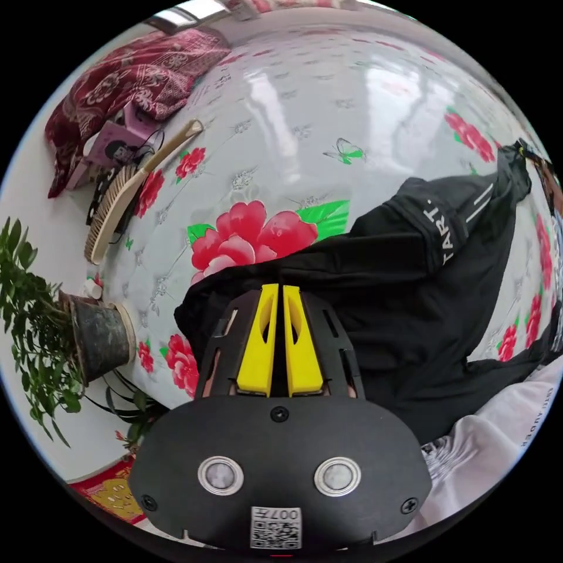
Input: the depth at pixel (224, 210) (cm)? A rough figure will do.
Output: 22 centimeters
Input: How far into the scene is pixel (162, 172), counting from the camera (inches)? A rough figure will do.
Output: 11 inches
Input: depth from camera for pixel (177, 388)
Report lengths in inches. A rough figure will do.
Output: 10 inches
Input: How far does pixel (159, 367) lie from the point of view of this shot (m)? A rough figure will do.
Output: 0.28 meters
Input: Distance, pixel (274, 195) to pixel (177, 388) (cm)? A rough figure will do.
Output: 40 centimeters
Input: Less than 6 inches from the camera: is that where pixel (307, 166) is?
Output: no
